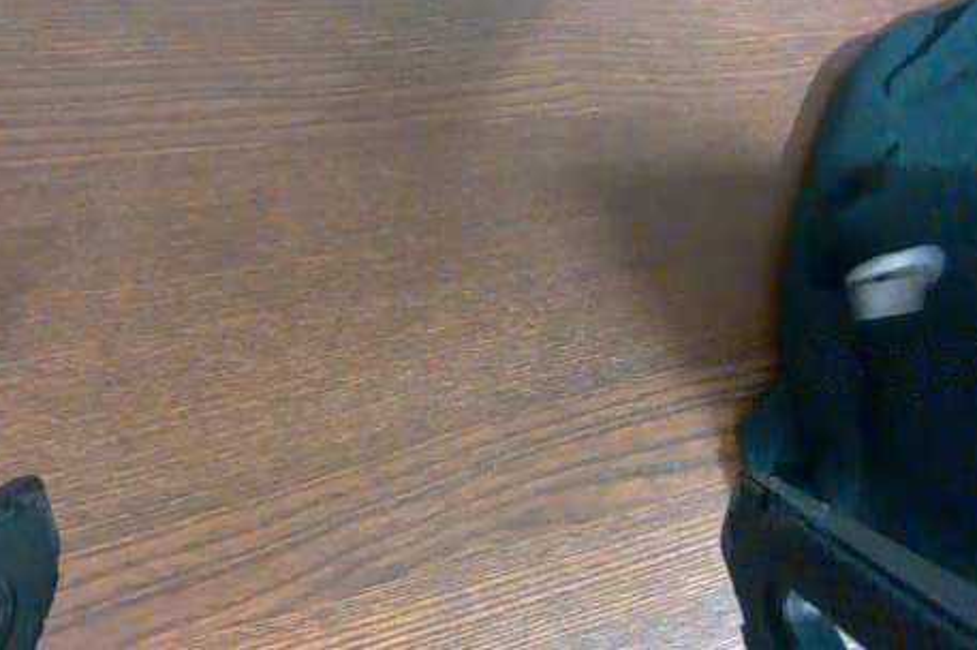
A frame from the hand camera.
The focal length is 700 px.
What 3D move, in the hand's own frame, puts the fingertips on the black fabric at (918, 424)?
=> Right by 20.9 centimetres, down by 10.5 centimetres, forward by 14.9 centimetres
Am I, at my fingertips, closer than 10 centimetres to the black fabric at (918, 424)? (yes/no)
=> No
